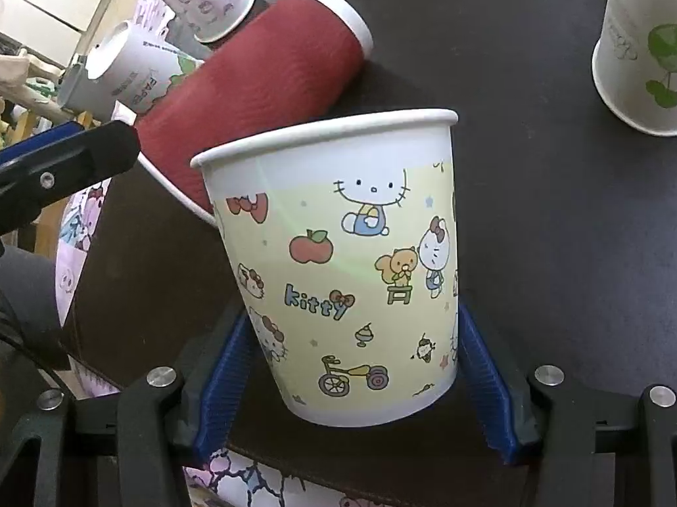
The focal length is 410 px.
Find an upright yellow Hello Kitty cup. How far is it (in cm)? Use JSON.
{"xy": [346, 264], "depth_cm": 8.2}
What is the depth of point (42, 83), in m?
1.77
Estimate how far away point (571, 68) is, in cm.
18.0
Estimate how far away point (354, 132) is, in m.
0.08
